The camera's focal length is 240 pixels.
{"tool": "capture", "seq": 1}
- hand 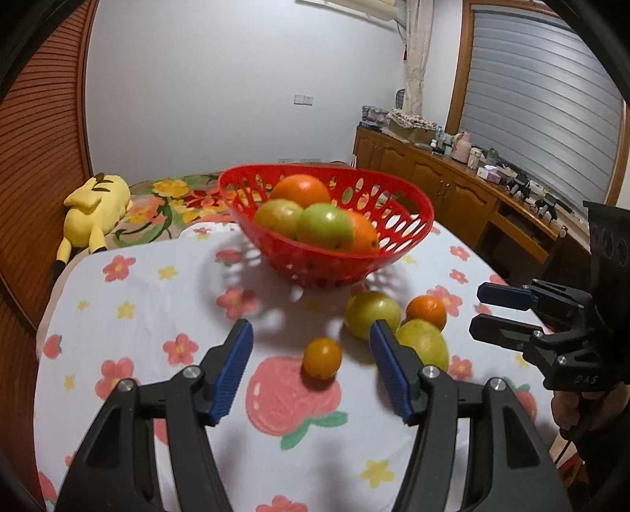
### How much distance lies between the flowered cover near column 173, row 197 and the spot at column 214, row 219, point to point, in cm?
33 cm

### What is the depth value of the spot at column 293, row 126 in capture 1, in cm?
193 cm

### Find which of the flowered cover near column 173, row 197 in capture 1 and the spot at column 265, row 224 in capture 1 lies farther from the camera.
The flowered cover near column 173, row 197 in capture 1

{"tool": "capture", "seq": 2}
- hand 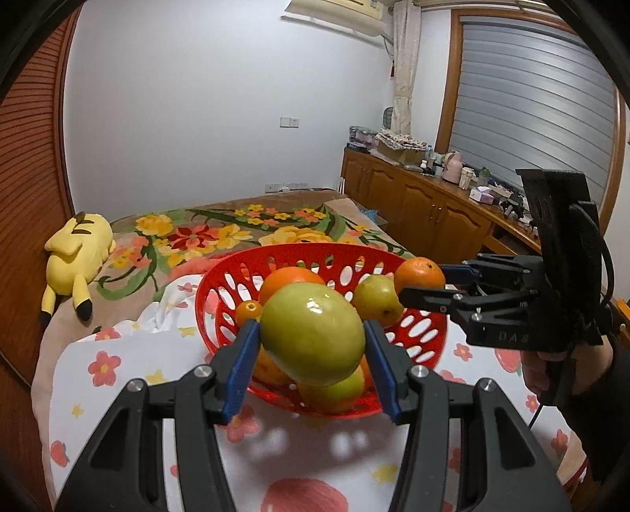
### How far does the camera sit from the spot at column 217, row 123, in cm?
157 cm

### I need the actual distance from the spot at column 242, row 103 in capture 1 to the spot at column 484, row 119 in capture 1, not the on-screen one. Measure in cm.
197 cm

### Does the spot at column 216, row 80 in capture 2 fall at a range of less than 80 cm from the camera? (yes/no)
No

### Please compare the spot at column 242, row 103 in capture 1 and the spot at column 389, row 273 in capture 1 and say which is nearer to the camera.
The spot at column 389, row 273 in capture 1

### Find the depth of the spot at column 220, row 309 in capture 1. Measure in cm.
24 cm

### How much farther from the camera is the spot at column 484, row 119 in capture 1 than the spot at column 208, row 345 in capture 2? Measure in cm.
115 cm

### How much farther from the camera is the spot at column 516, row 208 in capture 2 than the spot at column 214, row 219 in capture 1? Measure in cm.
14 cm

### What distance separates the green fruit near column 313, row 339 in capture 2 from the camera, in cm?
10 cm

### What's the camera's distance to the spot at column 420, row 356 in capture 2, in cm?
21 cm

